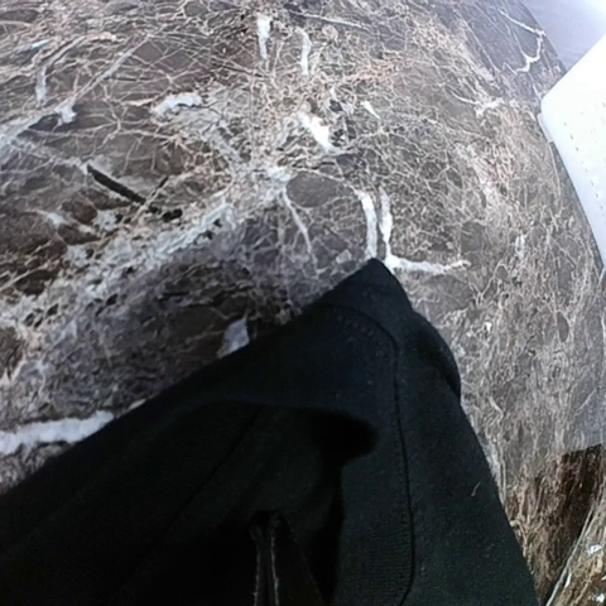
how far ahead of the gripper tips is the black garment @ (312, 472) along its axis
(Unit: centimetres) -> 1.8
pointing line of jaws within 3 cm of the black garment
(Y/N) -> Y
